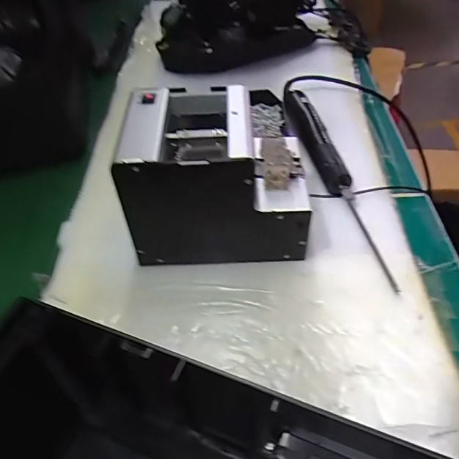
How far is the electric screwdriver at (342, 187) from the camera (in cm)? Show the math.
Opposite edges: (288, 89), (399, 293)
Physical span across the line of sight ≈ 28.6 cm
Span in pixels = √((399 − 288)² + (293 − 89)²) = 232 px
Focal length ≈ 420 px
Depth = focal length × physical span ÷ span in pixels = 420 × 28.6 ÷ 232 = 51.8 cm
